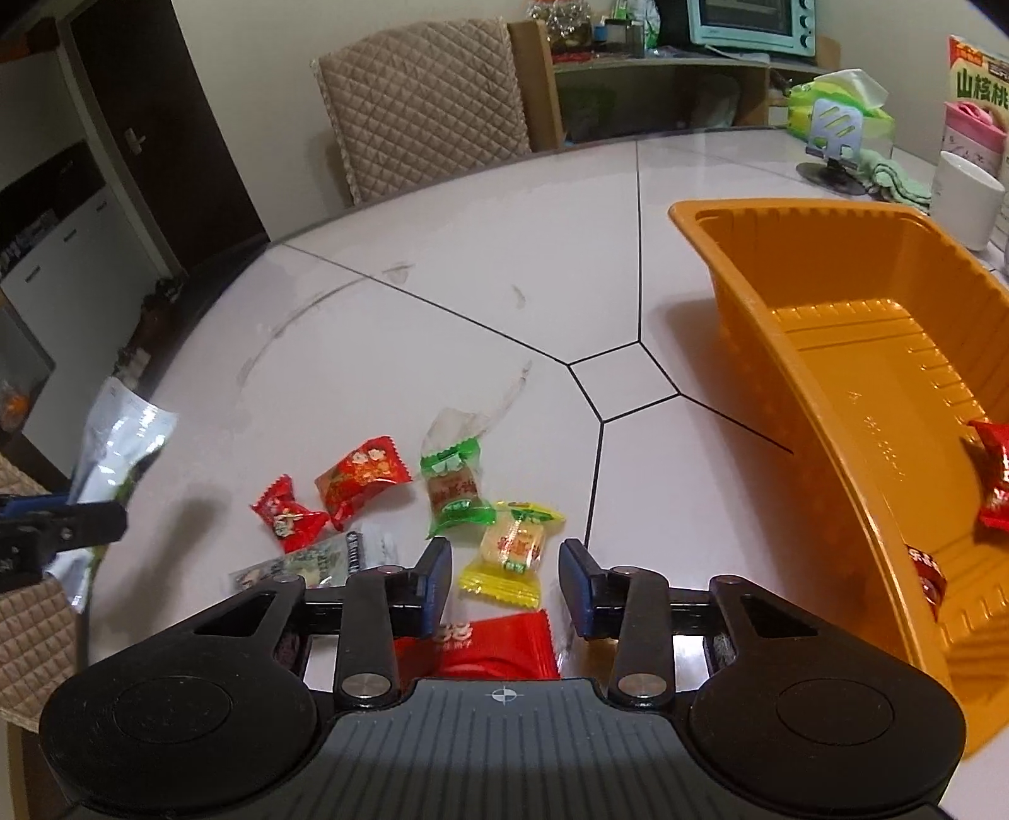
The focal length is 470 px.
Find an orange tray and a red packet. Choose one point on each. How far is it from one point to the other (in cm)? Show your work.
Orange tray: pixel (867, 328), depth ≈ 22.9 cm
Red packet: pixel (369, 468), depth ≈ 20.9 cm
Gap in the image plane ≈ 30.4 cm
Depth gap = 22.9 - 20.9 = 2.0 cm
Distance = √(gap in the image plane² + depth gap²) = √(30.4² + 2.0²) = 30.5 cm
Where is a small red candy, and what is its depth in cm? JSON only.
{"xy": [292, 522], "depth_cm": 20.2}
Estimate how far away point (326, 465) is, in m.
0.242
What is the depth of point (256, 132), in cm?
93.8
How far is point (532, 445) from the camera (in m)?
0.226
